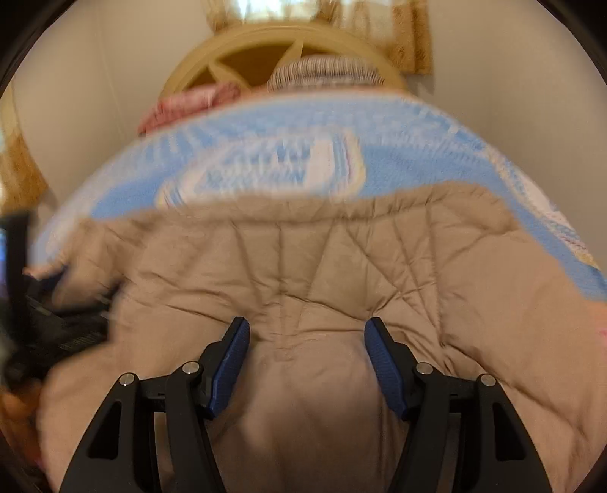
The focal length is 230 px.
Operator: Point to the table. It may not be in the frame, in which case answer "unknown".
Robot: unknown
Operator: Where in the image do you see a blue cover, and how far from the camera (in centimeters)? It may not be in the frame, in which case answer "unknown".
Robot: (398, 167), 30 centimetres
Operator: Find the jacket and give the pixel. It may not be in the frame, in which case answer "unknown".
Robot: (341, 247)
